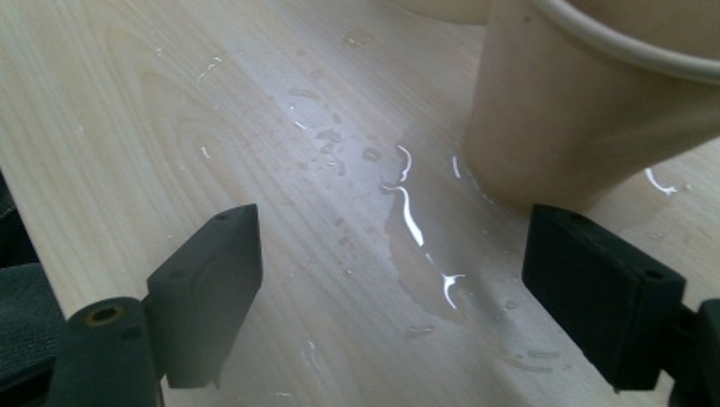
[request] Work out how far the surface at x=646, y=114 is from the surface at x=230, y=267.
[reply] roughly 85 mm
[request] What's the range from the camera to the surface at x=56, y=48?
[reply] It's 184 mm away.
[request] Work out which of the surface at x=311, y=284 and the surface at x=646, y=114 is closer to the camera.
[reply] The surface at x=646, y=114 sits closer.
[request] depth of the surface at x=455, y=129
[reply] Looks like 150 mm.
